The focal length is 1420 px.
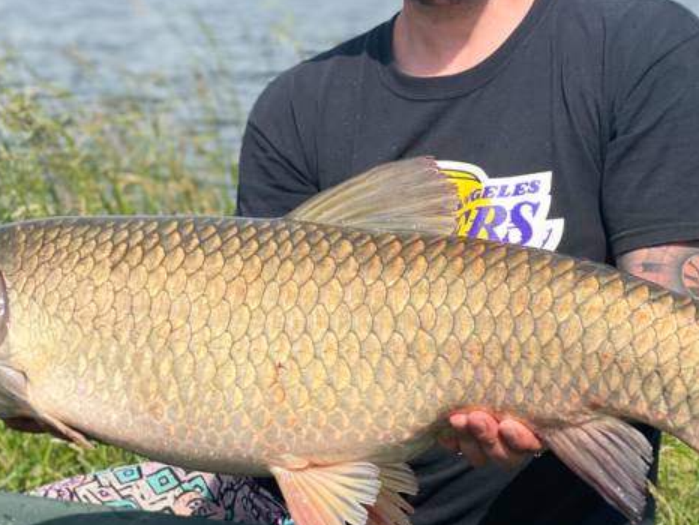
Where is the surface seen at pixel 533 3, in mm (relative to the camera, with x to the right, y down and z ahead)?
(295, -415, 2261)

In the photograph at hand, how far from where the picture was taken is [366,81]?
2.36 meters

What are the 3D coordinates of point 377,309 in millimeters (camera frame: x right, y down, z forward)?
(33, 57, 1711)

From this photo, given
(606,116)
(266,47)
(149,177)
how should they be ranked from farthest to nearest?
(266,47)
(149,177)
(606,116)

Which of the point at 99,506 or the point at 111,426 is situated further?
the point at 99,506

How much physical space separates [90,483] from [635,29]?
1.21m

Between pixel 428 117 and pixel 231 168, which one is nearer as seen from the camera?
pixel 428 117

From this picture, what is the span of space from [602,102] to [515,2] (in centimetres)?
25

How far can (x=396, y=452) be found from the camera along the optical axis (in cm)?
179

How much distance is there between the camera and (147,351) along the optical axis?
5.80ft

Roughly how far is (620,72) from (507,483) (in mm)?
654

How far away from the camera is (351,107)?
2.35m

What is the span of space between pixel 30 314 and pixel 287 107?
30.1 inches

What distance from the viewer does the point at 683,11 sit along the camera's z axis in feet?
7.27

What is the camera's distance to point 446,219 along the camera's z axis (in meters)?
1.83

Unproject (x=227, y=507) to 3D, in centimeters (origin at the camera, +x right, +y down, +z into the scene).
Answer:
(-21, 43, 251)

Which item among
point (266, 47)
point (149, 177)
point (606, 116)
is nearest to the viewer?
point (606, 116)

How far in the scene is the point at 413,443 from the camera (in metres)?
1.79

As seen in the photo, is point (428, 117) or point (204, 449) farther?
point (428, 117)

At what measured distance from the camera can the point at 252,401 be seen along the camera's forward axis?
1742 millimetres

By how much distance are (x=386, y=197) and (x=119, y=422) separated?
1.46ft

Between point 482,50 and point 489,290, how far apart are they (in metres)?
0.69

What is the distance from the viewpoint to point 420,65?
7.56 feet
